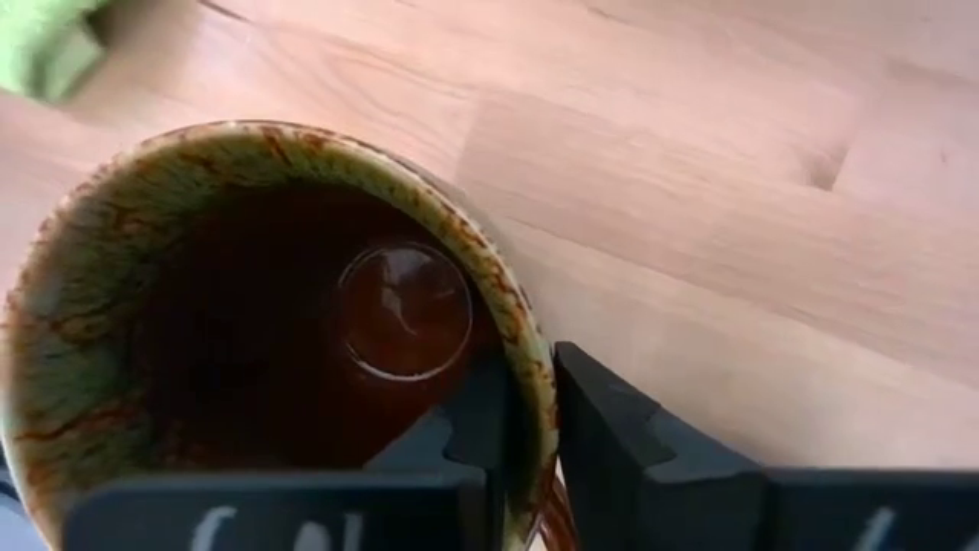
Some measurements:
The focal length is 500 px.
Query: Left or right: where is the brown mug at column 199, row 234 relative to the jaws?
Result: Left
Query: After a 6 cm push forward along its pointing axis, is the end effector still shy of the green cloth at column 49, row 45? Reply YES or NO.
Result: YES
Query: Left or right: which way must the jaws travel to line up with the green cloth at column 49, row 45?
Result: Left
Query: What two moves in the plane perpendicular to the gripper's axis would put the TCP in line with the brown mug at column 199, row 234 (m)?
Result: 0.076 m to the left, 0.025 m up
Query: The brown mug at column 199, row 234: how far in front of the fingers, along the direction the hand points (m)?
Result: 0.011 m
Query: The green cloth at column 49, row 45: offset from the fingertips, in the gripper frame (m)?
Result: 0.189 m to the left, 0.072 m up, 0.124 m forward
